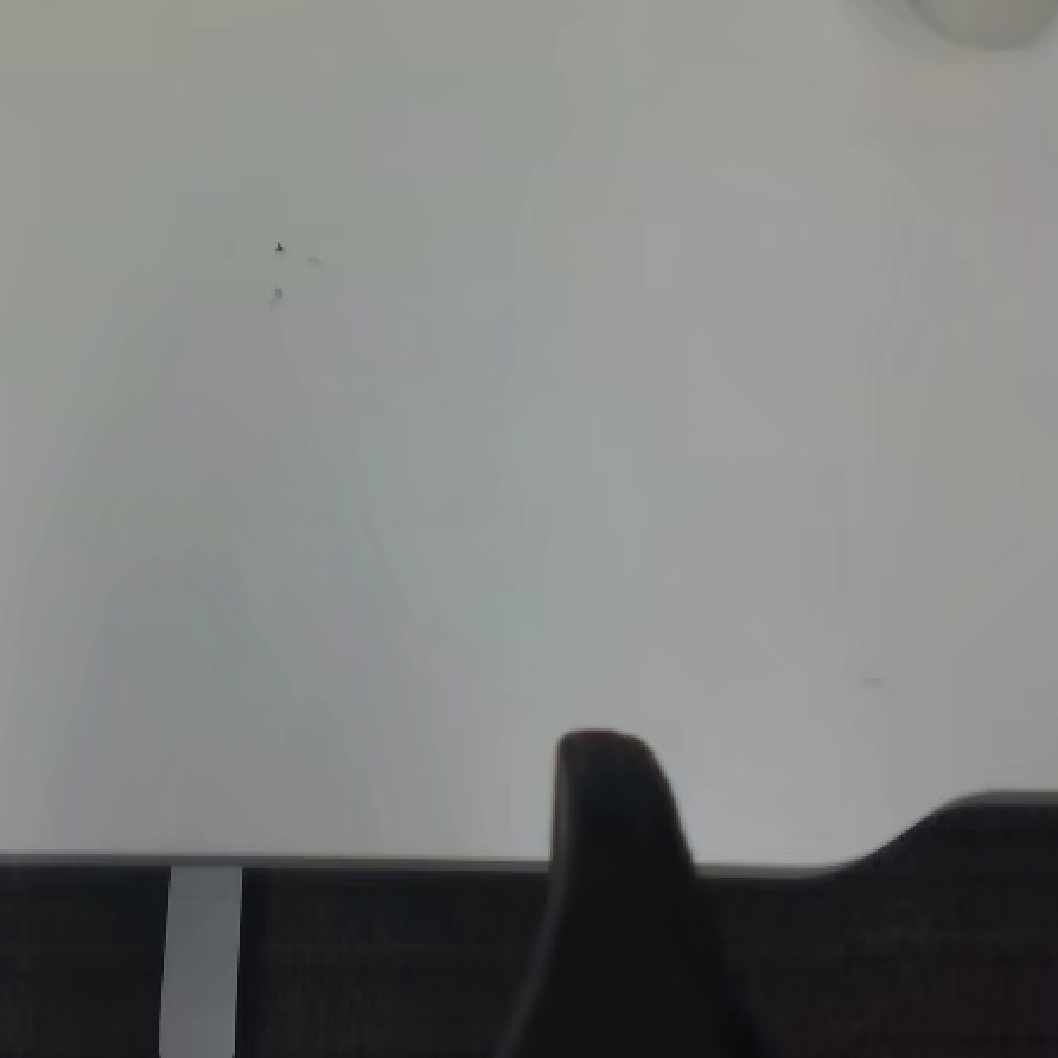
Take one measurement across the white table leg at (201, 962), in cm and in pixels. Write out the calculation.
Physical span ≈ 6.1 cm
Opposite edges: (164, 961), (238, 964)
Apparent span = sqrt((238 - 164)^2 + (964 - 961)^2) = 74 px
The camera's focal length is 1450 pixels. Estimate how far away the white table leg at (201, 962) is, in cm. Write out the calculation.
Depth = focal length * physical span / apparent span = 1450 * 6.1 / 74 = 119.5 cm
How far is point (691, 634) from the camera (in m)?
0.499
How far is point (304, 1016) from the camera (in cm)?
120.2
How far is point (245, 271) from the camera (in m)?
0.566
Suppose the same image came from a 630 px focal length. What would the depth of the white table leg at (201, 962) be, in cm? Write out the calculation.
Depth = focal length * physical span / apparent span = 630 * 6.1 / 74 = 51.9 cm
